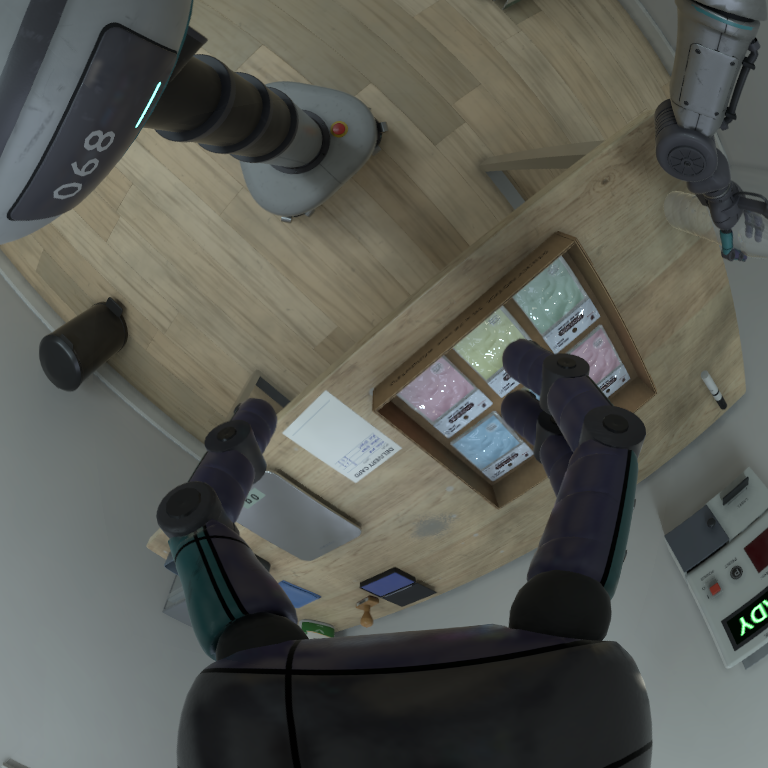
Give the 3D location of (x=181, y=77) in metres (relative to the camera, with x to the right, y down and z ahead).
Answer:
(-0.183, -0.276, 0.217)

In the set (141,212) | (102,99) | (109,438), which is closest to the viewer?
(102,99)

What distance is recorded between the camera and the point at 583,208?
14.60 inches

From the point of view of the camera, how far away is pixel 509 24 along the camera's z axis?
0.790m

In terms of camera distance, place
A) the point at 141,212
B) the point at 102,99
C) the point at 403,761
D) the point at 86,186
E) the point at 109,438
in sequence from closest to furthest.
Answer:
the point at 403,761 → the point at 102,99 → the point at 86,186 → the point at 141,212 → the point at 109,438

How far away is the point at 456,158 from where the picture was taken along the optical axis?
1.071m

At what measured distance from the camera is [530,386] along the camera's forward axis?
80 mm

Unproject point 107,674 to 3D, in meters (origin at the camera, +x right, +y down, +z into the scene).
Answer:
(-0.881, 0.926, 0.679)

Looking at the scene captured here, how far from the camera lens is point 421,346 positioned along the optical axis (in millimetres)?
467

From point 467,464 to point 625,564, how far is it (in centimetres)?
40.3

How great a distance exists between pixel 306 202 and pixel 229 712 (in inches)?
41.70

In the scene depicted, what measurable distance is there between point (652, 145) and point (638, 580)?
71.3 centimetres

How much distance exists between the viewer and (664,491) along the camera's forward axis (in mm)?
582

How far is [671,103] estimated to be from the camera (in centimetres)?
17.0

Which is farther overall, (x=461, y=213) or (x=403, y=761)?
(x=461, y=213)

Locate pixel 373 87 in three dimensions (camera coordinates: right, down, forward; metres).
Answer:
(-0.034, -0.970, 0.941)

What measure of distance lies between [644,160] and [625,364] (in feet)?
0.977

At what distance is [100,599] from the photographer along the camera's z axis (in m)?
0.844

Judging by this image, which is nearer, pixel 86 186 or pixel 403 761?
pixel 403 761

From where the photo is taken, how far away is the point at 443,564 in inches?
28.63

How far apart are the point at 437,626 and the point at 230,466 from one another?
91.0cm

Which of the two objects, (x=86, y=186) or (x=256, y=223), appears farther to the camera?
(x=256, y=223)

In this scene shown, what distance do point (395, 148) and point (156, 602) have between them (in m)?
1.801
